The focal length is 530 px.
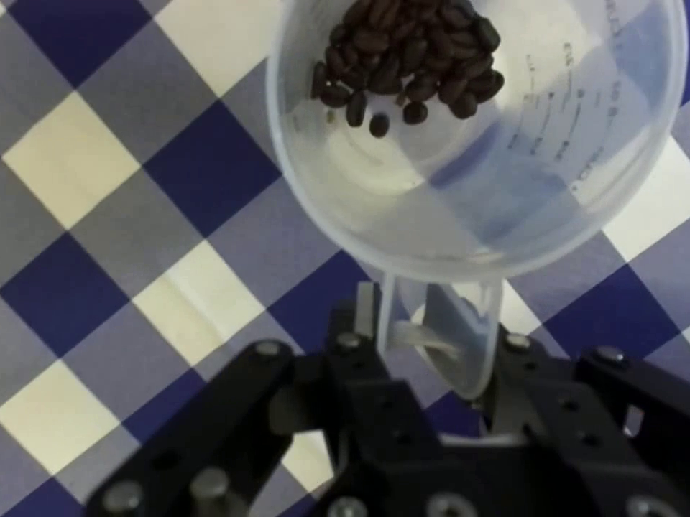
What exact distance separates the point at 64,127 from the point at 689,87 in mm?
253

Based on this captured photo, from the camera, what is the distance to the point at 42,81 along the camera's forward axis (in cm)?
20.5

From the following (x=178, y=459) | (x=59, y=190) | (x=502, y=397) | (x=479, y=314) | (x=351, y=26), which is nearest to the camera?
(x=178, y=459)

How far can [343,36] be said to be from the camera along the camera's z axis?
19.1 cm

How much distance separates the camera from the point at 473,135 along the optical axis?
0.696 ft

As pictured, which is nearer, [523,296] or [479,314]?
[479,314]

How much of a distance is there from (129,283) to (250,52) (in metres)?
0.11

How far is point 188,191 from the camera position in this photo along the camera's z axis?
21.5 centimetres

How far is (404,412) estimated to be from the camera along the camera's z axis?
9.7 centimetres

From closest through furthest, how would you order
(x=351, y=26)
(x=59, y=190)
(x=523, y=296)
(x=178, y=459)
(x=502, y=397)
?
(x=178, y=459) → (x=502, y=397) → (x=351, y=26) → (x=59, y=190) → (x=523, y=296)

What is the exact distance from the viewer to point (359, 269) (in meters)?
0.23

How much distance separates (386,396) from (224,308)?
13.6 cm

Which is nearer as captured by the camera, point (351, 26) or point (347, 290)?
point (351, 26)

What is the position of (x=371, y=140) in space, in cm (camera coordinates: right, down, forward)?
(1.0, -4.7, 21.2)

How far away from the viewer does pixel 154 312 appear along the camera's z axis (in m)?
0.22

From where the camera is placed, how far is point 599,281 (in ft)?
0.77

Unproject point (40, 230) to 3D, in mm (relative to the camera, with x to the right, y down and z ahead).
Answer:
(-128, -12, 213)

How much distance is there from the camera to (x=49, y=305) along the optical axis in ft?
0.72

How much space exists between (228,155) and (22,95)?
0.284ft

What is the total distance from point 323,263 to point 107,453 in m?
0.13

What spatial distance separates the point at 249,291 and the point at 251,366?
0.366 feet

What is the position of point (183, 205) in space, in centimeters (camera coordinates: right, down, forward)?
(-6.7, -2.2, 21.6)

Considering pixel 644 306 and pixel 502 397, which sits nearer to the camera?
pixel 502 397
